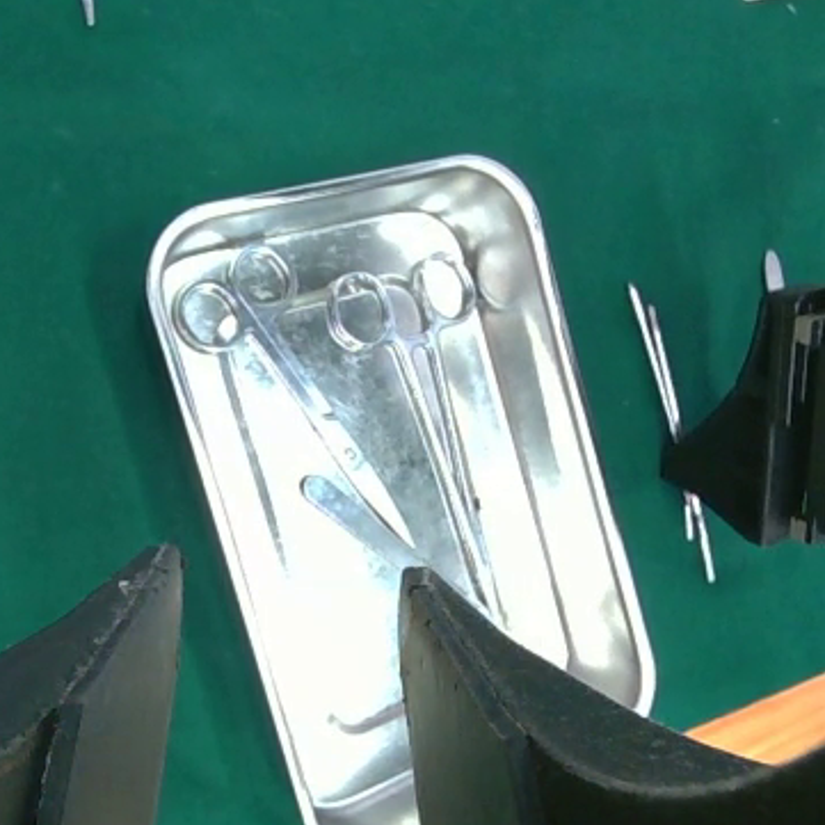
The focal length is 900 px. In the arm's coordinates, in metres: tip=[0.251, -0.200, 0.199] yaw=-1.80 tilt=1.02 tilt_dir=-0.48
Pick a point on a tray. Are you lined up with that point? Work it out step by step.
Tray: at (579, 451)
Where the gripper would land if it went straight down: (96, 565)
Offset right in the image ≈ 0.185 m
Offset up in the image ≈ 0.049 m
Image right, in the arm's axes = (cos(yaw), sin(yaw)) = (cos(-1.80), sin(-1.80)) = (-0.227, -0.974)
Image up, in the arm's axes = (-sin(yaw), cos(yaw)) = (0.974, -0.227)
Move = offset right · image right + offset up · image up = 0.185 · (-0.227, -0.974) + 0.049 · (0.974, -0.227) = (0.006, -0.191) m
New position = tip + move = (0.251, -0.200) + (0.006, -0.191) = (0.257, -0.391) m
Distance to move = √(0.006² + (-0.191)²) = 0.191 m
Lined up (within 0.02 m)? 0.191 ≥ 0.02, so no
